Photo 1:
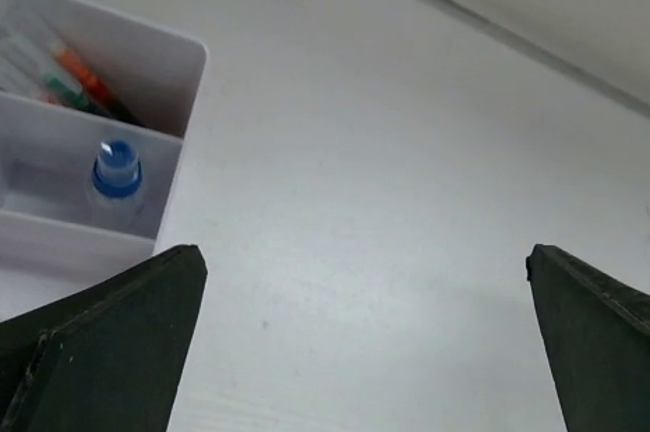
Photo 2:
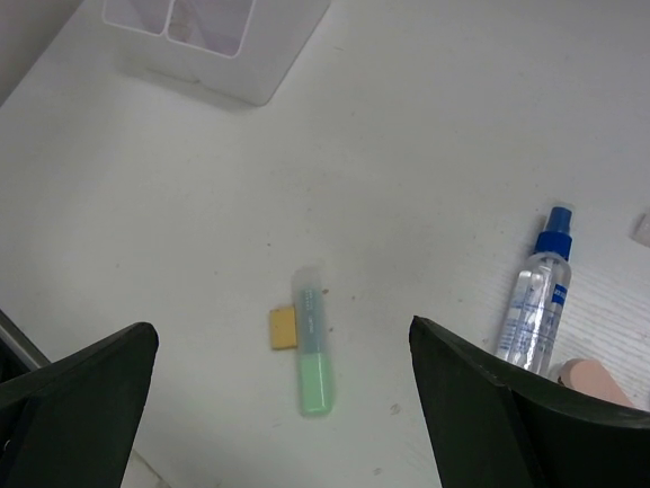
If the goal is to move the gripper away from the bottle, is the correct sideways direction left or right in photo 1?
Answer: right
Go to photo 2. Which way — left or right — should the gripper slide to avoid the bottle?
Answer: left
